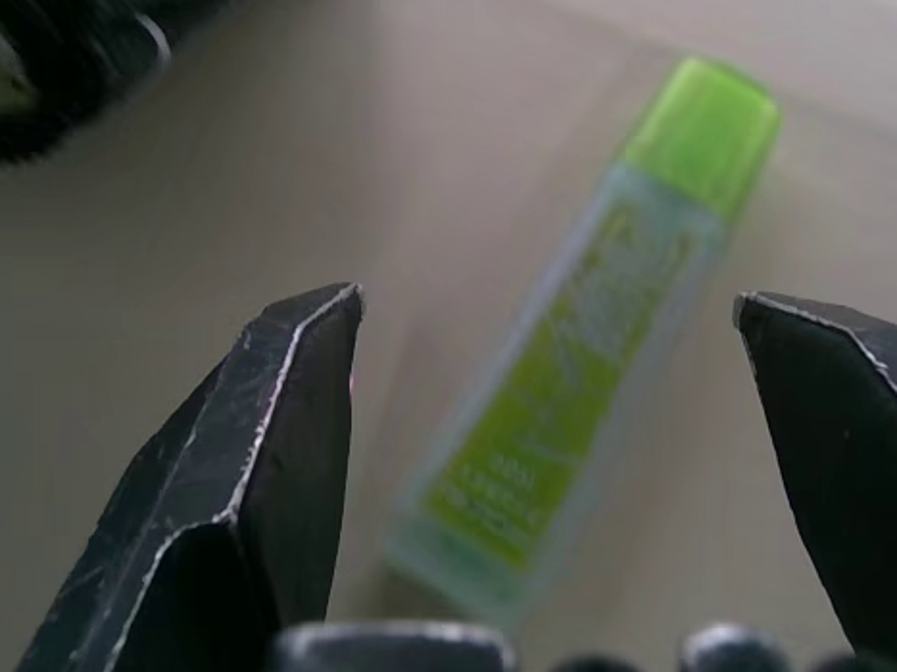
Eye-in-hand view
**How much is the width of the light-green highlighter? Give it in inches. Roughly is fine. Just the number.**
1

**From the camera, how far is the light-green highlighter? Give it in inches. Roughly is fine. Just the number.**
4

